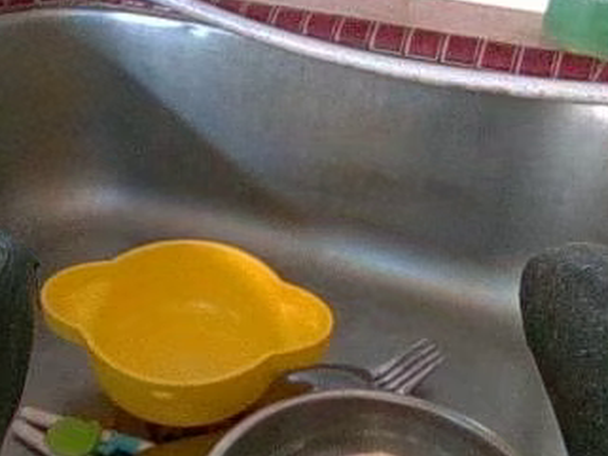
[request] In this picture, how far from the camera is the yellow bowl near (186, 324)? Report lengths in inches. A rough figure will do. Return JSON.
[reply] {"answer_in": 16}
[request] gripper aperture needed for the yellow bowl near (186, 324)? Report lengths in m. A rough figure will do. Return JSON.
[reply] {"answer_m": 0.12}
